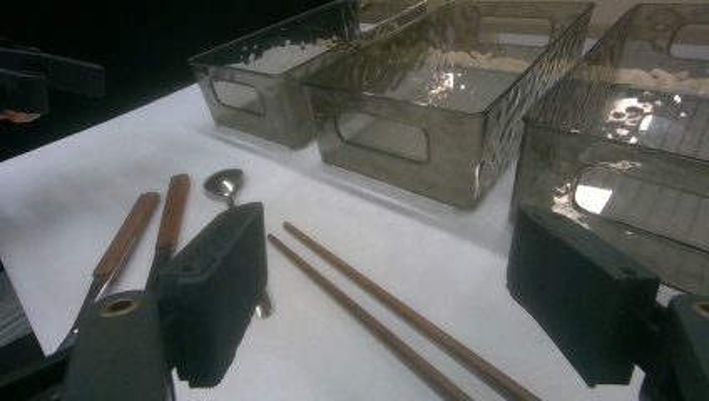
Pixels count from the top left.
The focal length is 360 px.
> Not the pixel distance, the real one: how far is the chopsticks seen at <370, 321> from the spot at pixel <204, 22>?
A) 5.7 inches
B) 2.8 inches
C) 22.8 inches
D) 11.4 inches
C)
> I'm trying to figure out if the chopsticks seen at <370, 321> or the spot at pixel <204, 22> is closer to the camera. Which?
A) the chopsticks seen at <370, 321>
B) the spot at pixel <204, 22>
A)
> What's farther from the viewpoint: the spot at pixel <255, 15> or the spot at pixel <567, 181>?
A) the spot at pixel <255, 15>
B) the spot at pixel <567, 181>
A)
